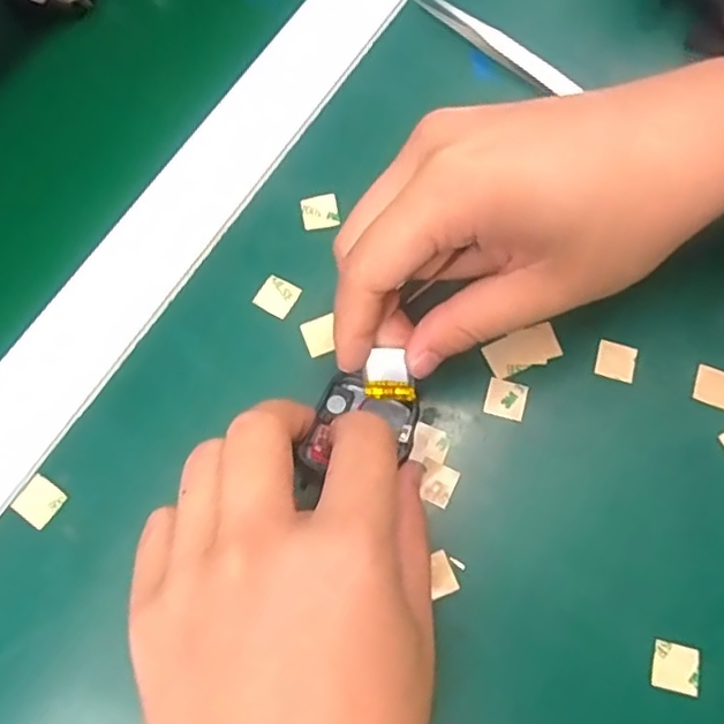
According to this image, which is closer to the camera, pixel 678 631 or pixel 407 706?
pixel 407 706

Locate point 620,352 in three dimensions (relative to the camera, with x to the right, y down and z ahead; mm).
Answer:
(105, -4, 277)

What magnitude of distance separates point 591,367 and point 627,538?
0.068 m

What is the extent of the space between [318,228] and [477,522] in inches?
5.45

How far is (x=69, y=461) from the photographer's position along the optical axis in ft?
0.856

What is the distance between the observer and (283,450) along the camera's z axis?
198 mm

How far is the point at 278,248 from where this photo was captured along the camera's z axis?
29.3 centimetres

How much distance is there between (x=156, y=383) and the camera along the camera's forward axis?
27.7 centimetres

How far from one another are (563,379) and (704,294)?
7.2 centimetres

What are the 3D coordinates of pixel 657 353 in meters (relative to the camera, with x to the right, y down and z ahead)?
(0.121, -0.004, 0.278)

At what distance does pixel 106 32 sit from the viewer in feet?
1.217

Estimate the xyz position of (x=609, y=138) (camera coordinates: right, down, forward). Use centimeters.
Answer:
(7.3, -6.6, 20.2)

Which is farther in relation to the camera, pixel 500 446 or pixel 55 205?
pixel 55 205

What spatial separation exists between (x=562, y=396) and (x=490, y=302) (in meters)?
0.068

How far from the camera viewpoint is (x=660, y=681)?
0.238m

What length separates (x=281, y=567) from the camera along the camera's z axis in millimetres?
171

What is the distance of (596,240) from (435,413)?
9.4 cm

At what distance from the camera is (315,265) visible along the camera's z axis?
11.35 inches

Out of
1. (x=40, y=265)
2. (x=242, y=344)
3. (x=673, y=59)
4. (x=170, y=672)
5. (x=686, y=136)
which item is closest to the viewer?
(x=170, y=672)

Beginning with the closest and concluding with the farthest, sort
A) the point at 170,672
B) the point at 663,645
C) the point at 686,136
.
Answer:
the point at 170,672 → the point at 686,136 → the point at 663,645

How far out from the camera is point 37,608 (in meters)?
0.246

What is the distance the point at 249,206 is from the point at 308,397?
0.287 ft

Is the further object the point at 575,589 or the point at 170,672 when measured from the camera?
the point at 575,589
